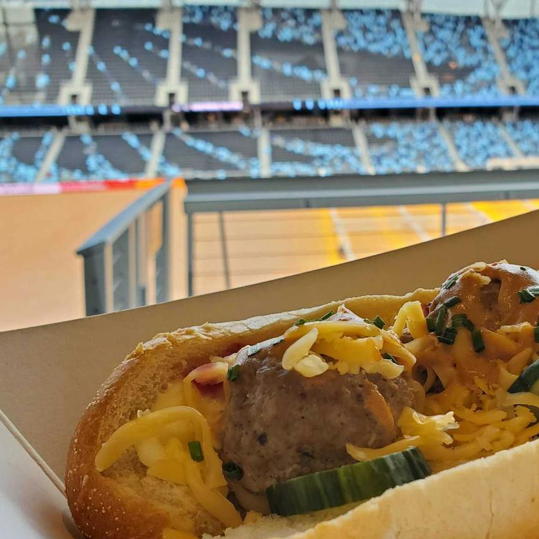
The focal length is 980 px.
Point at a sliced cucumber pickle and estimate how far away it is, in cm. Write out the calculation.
Pixel: (346, 484)
Edge pixels: (270, 504), (425, 462)
Span in the image = sqrt((425 - 270)^2 + (504 - 462)^2) = 161 px
Actual span ≈ 3.4 cm
Distance = focal length * actual span / span in the image = 980 * 3.4 / 161 = 20.7 cm
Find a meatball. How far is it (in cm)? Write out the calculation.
Pixel: (304, 420)
Edge pixels: (221, 439), (413, 395)
Span in the image = sqrt((413 - 221)^2 + (439 - 395)^2) = 197 px
Actual span ≈ 4.3 cm
Distance = focal length * actual span / span in the image = 980 * 4.3 / 197 = 21.4 cm
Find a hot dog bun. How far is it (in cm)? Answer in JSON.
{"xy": [462, 495], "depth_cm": 20.6}
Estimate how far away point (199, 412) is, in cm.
22.6
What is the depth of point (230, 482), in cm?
22.2
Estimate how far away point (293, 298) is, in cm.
31.5
